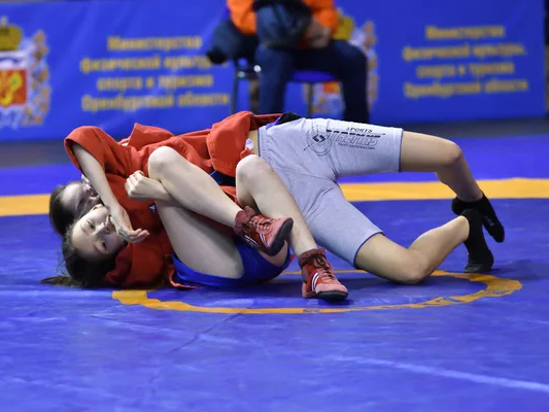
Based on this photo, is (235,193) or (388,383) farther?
(235,193)

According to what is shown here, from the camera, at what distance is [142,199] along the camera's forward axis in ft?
20.3

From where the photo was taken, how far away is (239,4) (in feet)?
43.7

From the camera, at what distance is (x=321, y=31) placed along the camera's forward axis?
43.2 feet

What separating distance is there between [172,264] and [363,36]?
31.4 ft

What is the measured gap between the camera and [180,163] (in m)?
6.19

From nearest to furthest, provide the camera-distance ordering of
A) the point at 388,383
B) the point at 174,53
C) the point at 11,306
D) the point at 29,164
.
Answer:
1. the point at 388,383
2. the point at 11,306
3. the point at 29,164
4. the point at 174,53

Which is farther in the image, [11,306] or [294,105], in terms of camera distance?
[294,105]

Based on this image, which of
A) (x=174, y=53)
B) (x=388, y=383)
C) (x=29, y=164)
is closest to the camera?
(x=388, y=383)

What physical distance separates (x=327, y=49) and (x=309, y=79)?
284 millimetres

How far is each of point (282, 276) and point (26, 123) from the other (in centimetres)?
859

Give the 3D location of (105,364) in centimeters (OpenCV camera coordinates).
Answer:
(-39, 37, 477)

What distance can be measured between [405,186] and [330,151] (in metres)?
3.73

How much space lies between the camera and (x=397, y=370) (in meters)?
4.54

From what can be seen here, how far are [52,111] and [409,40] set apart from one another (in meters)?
2.92

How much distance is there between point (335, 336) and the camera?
16.8ft

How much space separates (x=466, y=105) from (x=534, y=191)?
6.85m

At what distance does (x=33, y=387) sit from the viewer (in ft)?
14.5

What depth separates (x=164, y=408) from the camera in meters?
4.12

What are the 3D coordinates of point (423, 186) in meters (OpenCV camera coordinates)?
(0.75, -0.10, 10.30)

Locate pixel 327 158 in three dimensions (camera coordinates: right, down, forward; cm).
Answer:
(17, -15, 666)

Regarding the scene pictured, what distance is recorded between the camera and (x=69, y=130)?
1523 cm
